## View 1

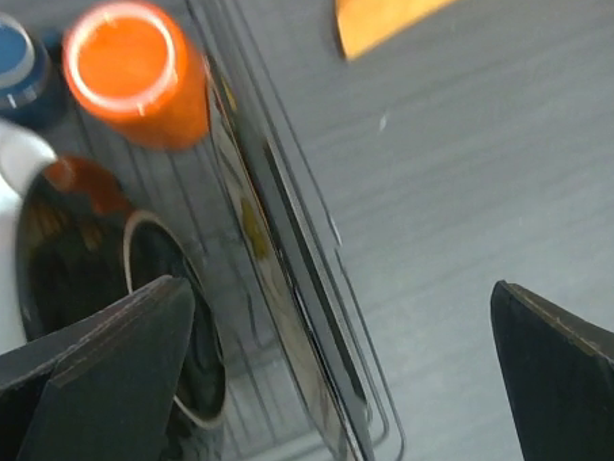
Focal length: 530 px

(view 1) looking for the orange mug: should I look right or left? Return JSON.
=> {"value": "left"}
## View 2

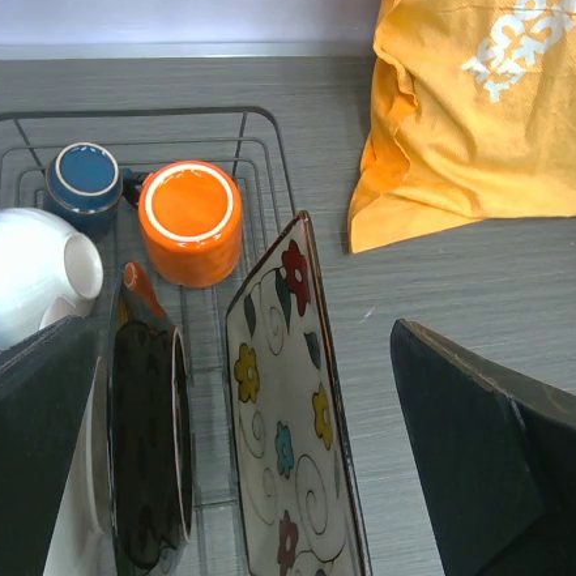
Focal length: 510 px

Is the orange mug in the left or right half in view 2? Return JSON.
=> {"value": "left"}
